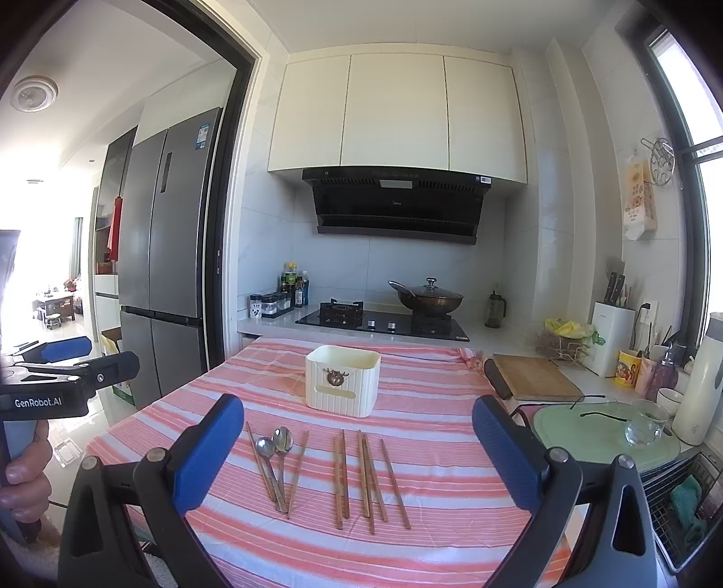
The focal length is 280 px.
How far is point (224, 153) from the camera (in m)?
0.951
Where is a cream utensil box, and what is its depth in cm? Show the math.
Position in the image: (342, 376)
Endpoints: (305, 375), (377, 386)
Size in pixels = sqrt((377 - 305)**2 + (386 - 375)**2) = 73 px
Real size ~ 16.4 cm
Depth = focal length * real size / size in pixels = 280 * 16.4 / 73 = 62.9 cm
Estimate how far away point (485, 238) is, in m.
1.424
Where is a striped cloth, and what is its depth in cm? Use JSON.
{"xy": [465, 519], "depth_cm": 30.5}
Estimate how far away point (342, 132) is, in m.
1.113
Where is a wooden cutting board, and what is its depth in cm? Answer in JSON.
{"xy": [533, 378], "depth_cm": 64.4}
